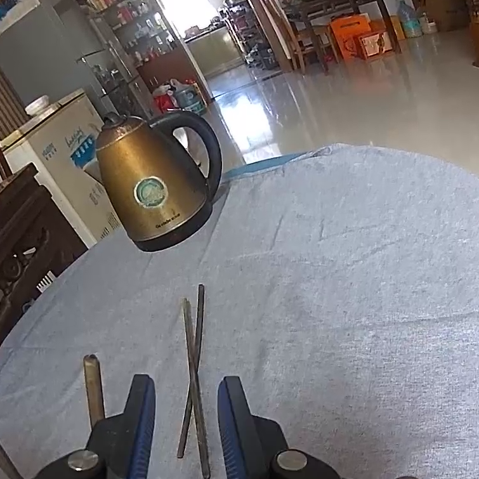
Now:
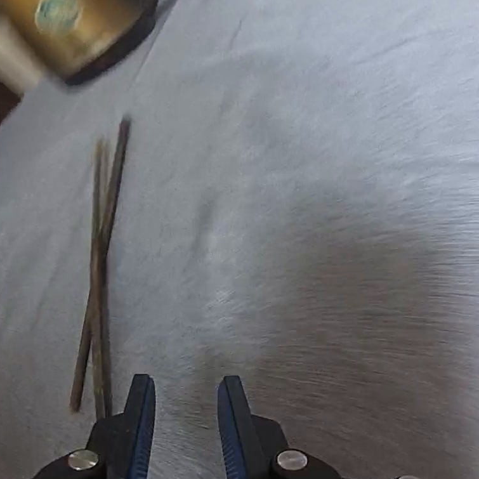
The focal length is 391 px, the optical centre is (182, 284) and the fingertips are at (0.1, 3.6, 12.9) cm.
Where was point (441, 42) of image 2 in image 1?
[404, 247]
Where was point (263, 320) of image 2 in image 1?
[297, 405]
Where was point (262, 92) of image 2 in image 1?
[295, 280]
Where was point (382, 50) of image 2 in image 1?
[369, 253]
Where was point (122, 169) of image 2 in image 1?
[203, 322]
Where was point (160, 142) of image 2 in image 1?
[228, 307]
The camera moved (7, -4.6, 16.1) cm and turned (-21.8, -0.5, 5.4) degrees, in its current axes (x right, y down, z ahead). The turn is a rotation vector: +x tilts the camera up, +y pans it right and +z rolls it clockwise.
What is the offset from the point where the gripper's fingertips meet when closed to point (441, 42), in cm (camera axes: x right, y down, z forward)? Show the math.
Same point in image 1: (404, 247)
Lens distortion: too large to triangulate
Depth ≈ 18.0 cm
Right of the camera ≈ 17.4 cm
Down from the camera ≈ -16.2 cm
Offset = (right, down, depth) - fingertips = (17.4, -16.2, 18.0) - (0.1, 3.6, 12.9) = (17.3, -19.8, 5.1) cm
Is that point where the fingertips would close? no
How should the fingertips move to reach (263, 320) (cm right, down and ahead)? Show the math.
Same point in image 1: (297, 405)
Lens distortion: too large to triangulate
Depth ≈ 17.4 cm
Right of the camera = (x - centre x) × depth / focal length = (263 - 182) × 17.4 / 391 = 3.6 cm
Down from the camera = (y - centre y) × depth / focal length = (320 - 284) × 17.4 / 391 = 1.6 cm
Offset = (right, down, depth) - fingertips = (3.6, 1.6, 17.4) - (0.1, 3.6, 12.9) = (3.5, -2.0, 4.5) cm
Is that point where the fingertips would close? no
